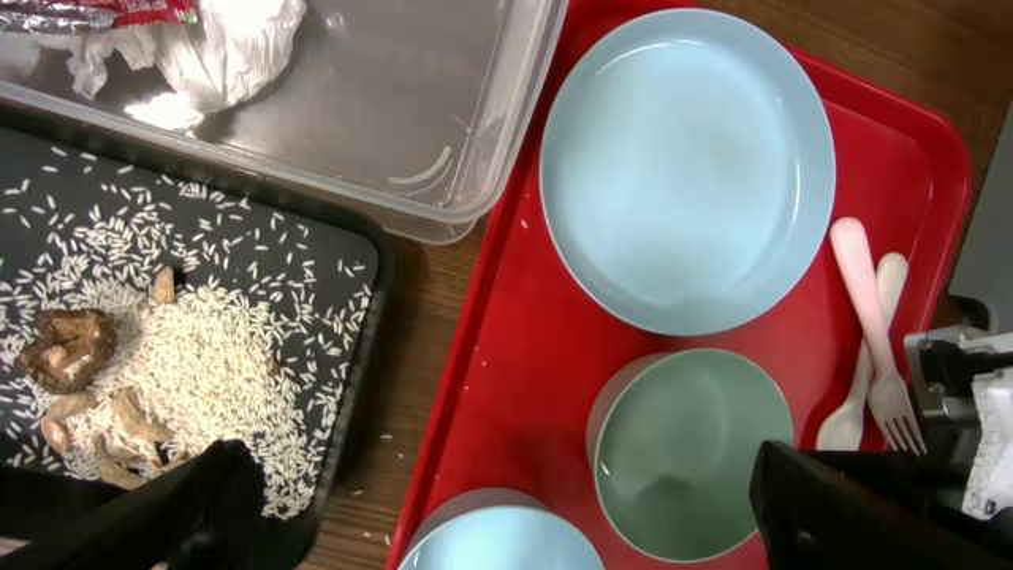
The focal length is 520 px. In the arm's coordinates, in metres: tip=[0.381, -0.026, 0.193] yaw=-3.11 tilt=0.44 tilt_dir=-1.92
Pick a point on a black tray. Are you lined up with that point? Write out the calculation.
Black tray: pixel (43, 499)
Spot straight below the gripper: (445, 329)
Gap right in the image: about -0.201 m
Gap up in the image: about -0.081 m
Image right, in the arm's axes = (cos(yaw), sin(yaw)) = (cos(-3.11), sin(-3.11)) = (-1.000, -0.032)
Image up, in the arm's axes = (-sin(yaw), cos(yaw)) = (0.032, -1.000)
Move = gap right * image right + gap up * image up = -0.201 * (-1.000, -0.032) + (-0.081) * (0.032, -1.000) = (0.198, 0.087) m
Goal = tip + move = (0.381, -0.026) + (0.198, 0.087) = (0.579, 0.061) m
Distance to move = sqrt(0.198^2 + 0.087^2) = 0.216 m
Lined up (within 0.02 m)? 0.216 >= 0.02, so no
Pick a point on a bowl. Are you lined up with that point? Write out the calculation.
Bowl: pixel (687, 173)
Spot straight below the gripper: (445, 329)
Gap right in the image: about 0.146 m
Gap up in the image: about 0.093 m
Image right, in the arm's axes = (cos(yaw), sin(yaw)) = (cos(-3.11), sin(-3.11)) = (-1.000, -0.032)
Image up, in the arm's axes = (-sin(yaw), cos(yaw)) = (0.032, -1.000)
Move = gap right * image right + gap up * image up = 0.146 * (-1.000, -0.032) + 0.093 * (0.032, -1.000) = (-0.143, -0.098) m
Goal = tip + move = (0.381, -0.026) + (-0.143, -0.098) = (0.238, -0.124) m
Distance to move = sqrt((-0.143)^2 + (-0.098)^2) = 0.173 m
Lined up (within 0.02 m)? 0.173 >= 0.02, so no
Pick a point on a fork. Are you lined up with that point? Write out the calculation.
Fork: pixel (891, 409)
Spot straight below the gripper: (445, 329)
Gap right in the image: about 0.288 m
Gap up in the image: about -0.055 m
Image right, in the arm's axes = (cos(yaw), sin(yaw)) = (cos(-3.11), sin(-3.11)) = (-1.000, -0.032)
Image up, in the arm's axes = (-sin(yaw), cos(yaw)) = (0.032, -1.000)
Move = gap right * image right + gap up * image up = 0.288 * (-1.000, -0.032) + (-0.055) * (0.032, -1.000) = (-0.290, 0.046) m
Goal = tip + move = (0.381, -0.026) + (-0.290, 0.046) = (0.091, 0.020) m
Distance to move = sqrt((-0.290)^2 + 0.046^2) = 0.294 m
Lined up (within 0.02 m)? 0.294 >= 0.02, so no
